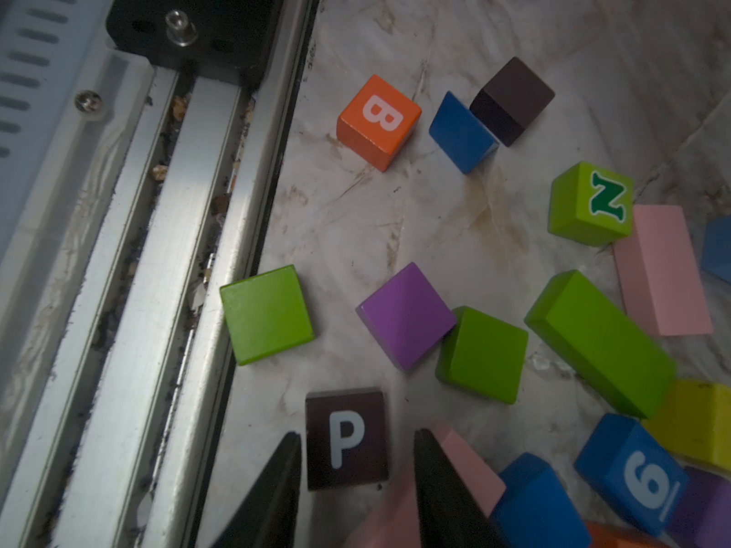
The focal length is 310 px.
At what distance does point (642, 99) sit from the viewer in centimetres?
19.0

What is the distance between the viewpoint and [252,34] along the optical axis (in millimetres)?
146

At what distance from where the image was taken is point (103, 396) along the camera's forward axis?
11.6cm

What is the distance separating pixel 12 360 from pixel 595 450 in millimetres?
236

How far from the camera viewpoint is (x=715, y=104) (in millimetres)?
197

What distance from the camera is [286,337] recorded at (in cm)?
11.6

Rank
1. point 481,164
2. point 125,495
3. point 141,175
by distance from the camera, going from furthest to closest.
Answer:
point 481,164 > point 141,175 > point 125,495

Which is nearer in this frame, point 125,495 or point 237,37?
point 125,495

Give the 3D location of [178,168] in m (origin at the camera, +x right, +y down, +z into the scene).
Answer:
(-0.085, -0.045, 0.138)

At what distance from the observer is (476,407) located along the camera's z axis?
0.448 ft

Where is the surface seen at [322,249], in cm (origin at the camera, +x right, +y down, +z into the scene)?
(-2.0, -1.0, 14.1)

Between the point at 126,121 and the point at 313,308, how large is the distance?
0.115 metres

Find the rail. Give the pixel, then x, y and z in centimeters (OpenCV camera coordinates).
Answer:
(192, 237), at (-7.6, -1.5, 13.3)

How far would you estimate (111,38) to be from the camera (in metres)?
0.137

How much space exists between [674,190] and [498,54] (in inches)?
4.86

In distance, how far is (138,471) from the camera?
11.4 cm

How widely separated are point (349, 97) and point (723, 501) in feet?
0.773

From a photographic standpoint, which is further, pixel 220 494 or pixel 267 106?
pixel 267 106
